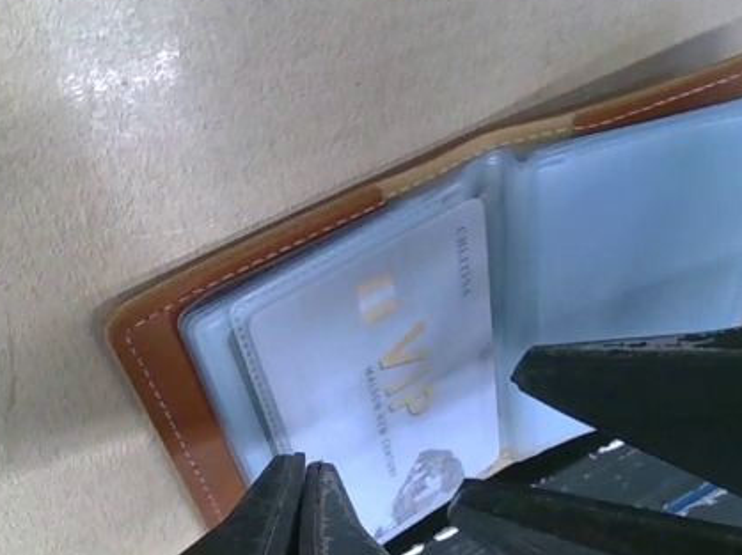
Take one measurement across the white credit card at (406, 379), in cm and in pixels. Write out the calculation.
Physical size ≈ 5.5 cm
Edge pixels: (277, 442), (492, 338)
Size in pixels = √((492 − 277)² + (442 − 338)²) = 239 px
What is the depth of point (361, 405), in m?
0.167
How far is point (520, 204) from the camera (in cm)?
15.4
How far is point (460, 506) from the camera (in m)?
0.149
